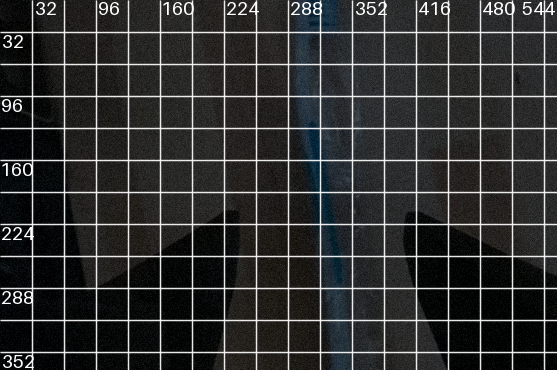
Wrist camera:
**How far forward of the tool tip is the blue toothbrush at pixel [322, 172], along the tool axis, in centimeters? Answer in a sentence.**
Ignoring sideways offset, the blue toothbrush at pixel [322, 172] is ahead of the fingertips along the gripper's pointing direction by 3.6 centimeters.

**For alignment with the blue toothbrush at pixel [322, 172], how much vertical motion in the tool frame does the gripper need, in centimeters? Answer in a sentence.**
Measured in the wrist cam image, the blue toothbrush at pixel [322, 172]'s vertical distance from the end effector's aim line is 0.2 centimeters up.

